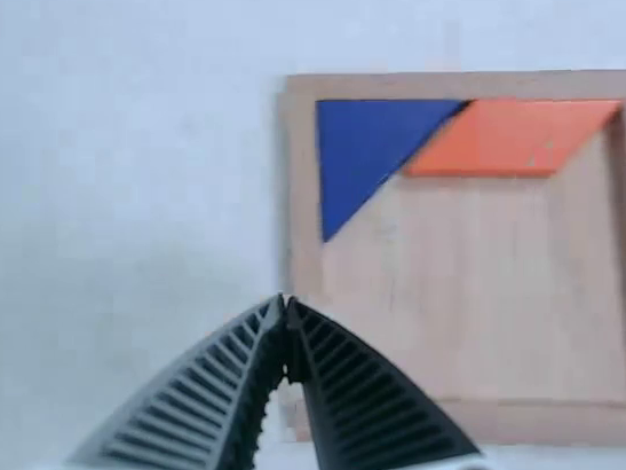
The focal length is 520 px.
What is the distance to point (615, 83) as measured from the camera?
0.182 metres

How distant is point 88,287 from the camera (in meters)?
0.181

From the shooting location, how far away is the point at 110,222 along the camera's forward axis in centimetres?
18.0

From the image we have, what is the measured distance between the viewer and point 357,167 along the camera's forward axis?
0.596 ft

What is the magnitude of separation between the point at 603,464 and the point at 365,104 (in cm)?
14.9

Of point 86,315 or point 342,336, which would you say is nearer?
point 342,336

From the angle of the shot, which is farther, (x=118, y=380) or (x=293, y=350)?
(x=118, y=380)

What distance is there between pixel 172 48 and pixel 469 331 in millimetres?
143

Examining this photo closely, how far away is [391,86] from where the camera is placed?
0.182 m

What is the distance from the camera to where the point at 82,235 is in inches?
7.10

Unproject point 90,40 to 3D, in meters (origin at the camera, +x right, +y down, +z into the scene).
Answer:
(-0.077, -0.067, 0.177)

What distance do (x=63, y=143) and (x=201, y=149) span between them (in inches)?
1.89

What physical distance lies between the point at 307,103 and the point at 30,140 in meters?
0.097

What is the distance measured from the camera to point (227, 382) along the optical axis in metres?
0.103

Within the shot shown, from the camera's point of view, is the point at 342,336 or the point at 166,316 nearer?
the point at 342,336

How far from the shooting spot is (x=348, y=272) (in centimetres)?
18.3

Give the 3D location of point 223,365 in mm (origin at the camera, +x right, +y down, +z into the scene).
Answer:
(-18, 26, 107)

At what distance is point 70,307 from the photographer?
0.180 m

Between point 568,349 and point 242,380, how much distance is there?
13.2 cm

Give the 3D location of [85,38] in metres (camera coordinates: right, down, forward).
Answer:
(-0.079, -0.068, 0.177)

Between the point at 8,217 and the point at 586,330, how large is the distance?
0.204m
